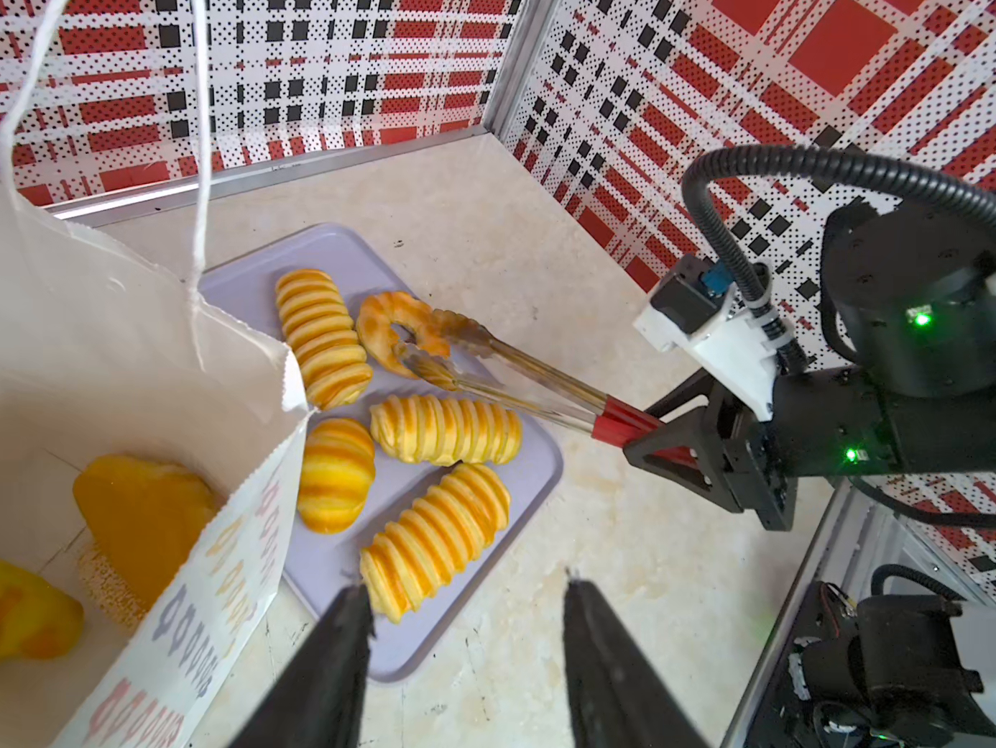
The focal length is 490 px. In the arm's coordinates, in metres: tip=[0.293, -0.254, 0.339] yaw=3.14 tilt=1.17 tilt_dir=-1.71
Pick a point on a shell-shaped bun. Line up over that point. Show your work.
Shell-shaped bun: at (335, 471)
Where the gripper would land: (318, 720)
Offset right in the picture: about -0.016 m (measured in the arm's xy plane; from this camera angle, the point appears right of the landing spot)
Offset up in the picture: about 0.144 m
Picture right, in the arm's axes = (cos(yaw), sin(yaw)) = (cos(3.14), sin(3.14)) = (-1.000, 0.002)
Picture up, in the arm's axes = (-sin(yaw), cos(yaw)) = (-0.002, -1.000)
Move = offset right * picture right + offset up * picture up = -0.016 * (-1.000, 0.002) + 0.144 * (-0.002, -1.000) = (0.016, -0.144) m
Target = tip + move = (0.293, -0.254) + (0.016, -0.144) = (0.309, -0.398) m
Length of the move = sqrt(0.016^2 + (-0.144)^2) = 0.145 m
Lined up to begin with (within 0.02 m)? 0.145 >= 0.02, so no
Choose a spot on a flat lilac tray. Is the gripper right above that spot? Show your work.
Flat lilac tray: at (529, 484)
Where the gripper would land: (318, 720)
Offset right in the picture: about 0.174 m
Offset up in the picture: about 0.176 m
Picture right, in the arm's axes = (cos(yaw), sin(yaw)) = (cos(3.14), sin(3.14)) = (-1.000, 0.002)
Picture up, in the arm's axes = (-sin(yaw), cos(yaw)) = (-0.002, -1.000)
Move = offset right * picture right + offset up * picture up = 0.174 * (-1.000, 0.002) + 0.176 * (-0.002, -1.000) = (-0.174, -0.176) m
Target = tip + move = (0.293, -0.254) + (-0.174, -0.176) = (0.119, -0.430) m
Length of the move = sqrt((-0.174)^2 + (-0.176)^2) = 0.247 m
Lined up (within 0.02 m)? 0.247 >= 0.02, so no
